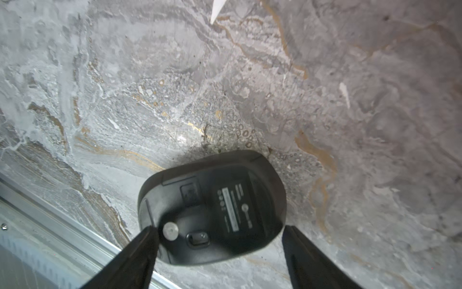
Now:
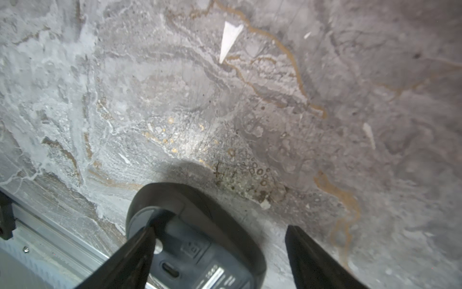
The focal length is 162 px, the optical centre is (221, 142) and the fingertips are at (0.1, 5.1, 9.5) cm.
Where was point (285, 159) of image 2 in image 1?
[269, 119]
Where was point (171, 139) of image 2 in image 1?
[161, 101]
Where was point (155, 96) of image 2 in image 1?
[147, 58]
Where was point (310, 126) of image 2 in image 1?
[292, 86]
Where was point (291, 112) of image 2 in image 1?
[276, 73]
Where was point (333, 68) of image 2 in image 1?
[314, 29]
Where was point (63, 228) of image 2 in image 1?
[45, 202]
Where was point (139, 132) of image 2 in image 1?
[130, 95]
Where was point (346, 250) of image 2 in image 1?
[323, 209]
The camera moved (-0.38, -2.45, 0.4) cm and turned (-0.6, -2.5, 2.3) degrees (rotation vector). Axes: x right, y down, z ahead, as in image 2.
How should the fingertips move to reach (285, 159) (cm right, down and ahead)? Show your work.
Same point in image 1: (269, 119)
Lens distortion: small
With the camera's turn undone = (269, 119) rotated by (0.6, 2.5, -2.3) degrees = (276, 115)
Disparity in y = 115 - 159 = -44 px
Pixels from centre = 115 - 142 = -27 px
Depth = (focal length * move down - pixels from centre * move ahead) / disparity = (162 * (-2.45) - (-27) * 0.4) / (-44) = (-396.9 - (-10.8)) / (-44) = -386.1 / (-44) = 8.8 cm
Right of the camera = (x - centre x) * depth / focal length = (285 - 221) * 8.8 / 162 = 3.5 cm
Down from the camera = (y - centre y) * depth / focal length = (159 - 142) * 8.8 / 162 = 0.9 cm
From the fingertips = (right, down, depth) - fingertips = (3.5, 0.9, 8.8) - (0.1, 5.1, 9.5) = (3.4, -4.2, -0.7) cm
If I closed now, would that point be between the fingertips? no
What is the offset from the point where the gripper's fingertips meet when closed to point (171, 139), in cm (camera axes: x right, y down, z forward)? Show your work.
Same point in image 1: (161, 101)
Lens distortion: small, but non-square pixels can throw off triangulation
Estimated depth ~ 11.3 cm
Right of the camera = (x - centre x) * depth / focal length = (171 - 221) * 11.3 / 162 = -3.5 cm
Down from the camera = (y - centre y) * depth / focal length = (139 - 142) * 11.3 / 162 = -0.2 cm
From the fingertips = (right, down, depth) - fingertips = (-3.5, -0.2, 11.3) - (0.1, 5.1, 9.5) = (-3.6, -5.3, 1.8) cm
If I closed now, would that point be between the fingertips? no
